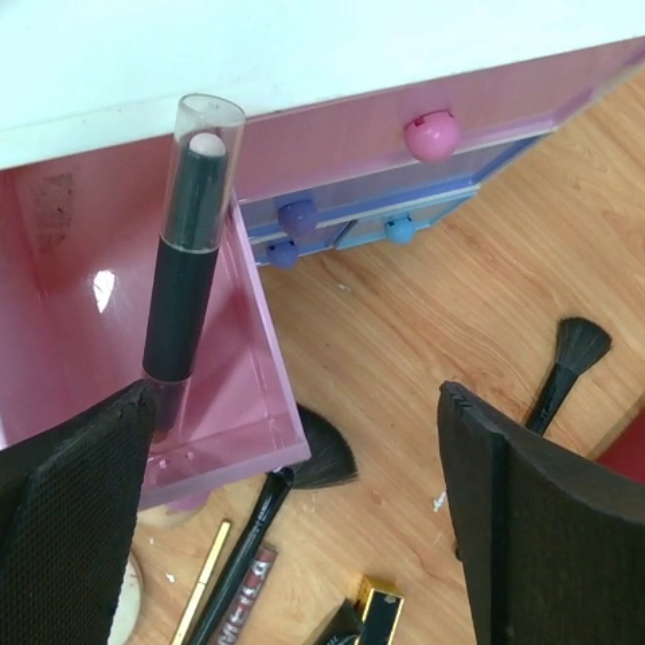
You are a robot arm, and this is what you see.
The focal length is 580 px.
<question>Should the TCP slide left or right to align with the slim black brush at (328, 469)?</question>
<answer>right</answer>
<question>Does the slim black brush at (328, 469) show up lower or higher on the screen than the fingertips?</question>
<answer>lower</answer>
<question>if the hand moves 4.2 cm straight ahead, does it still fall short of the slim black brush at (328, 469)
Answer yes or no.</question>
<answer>yes</answer>
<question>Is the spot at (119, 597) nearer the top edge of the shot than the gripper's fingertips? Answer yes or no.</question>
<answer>no</answer>
